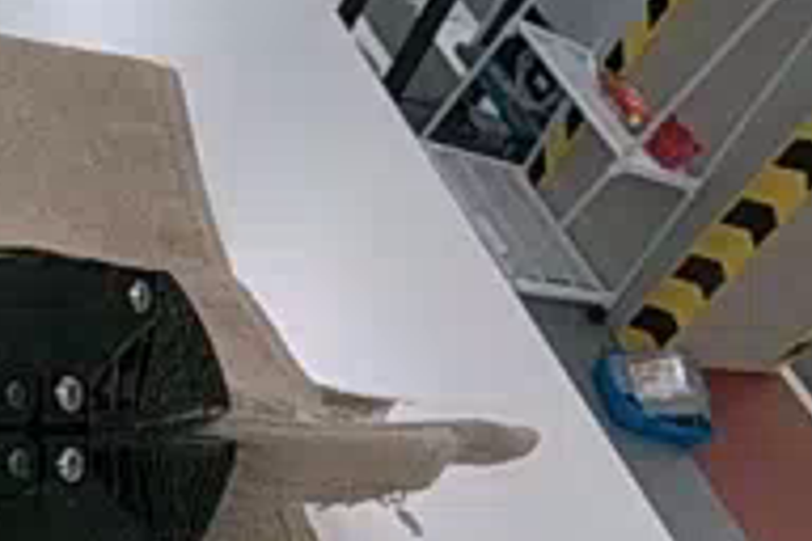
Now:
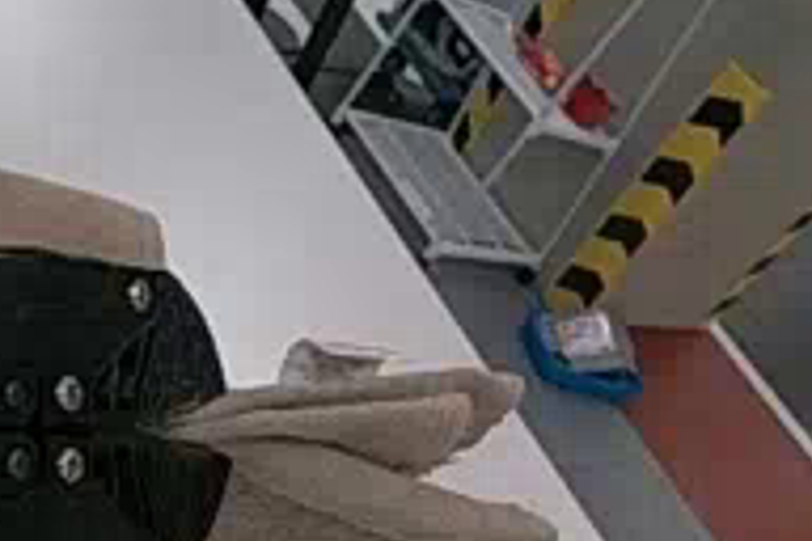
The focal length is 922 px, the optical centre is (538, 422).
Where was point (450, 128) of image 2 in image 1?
[525, 162]
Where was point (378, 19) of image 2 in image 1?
[457, 53]
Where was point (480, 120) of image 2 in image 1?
[556, 155]
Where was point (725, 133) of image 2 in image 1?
out of view
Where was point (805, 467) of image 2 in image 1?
out of view
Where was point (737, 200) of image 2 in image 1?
out of view
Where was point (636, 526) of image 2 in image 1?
out of view
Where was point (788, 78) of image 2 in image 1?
out of view
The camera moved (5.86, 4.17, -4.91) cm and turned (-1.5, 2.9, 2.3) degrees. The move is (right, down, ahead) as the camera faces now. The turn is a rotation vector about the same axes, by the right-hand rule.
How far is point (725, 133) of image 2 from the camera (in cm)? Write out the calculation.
Same point in image 1: out of view, so can't triangulate
Depth by eye ≈ 223.9 cm
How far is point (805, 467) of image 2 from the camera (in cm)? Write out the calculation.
Same point in image 1: out of view, so can't triangulate
Depth by eye ≈ 295.1 cm
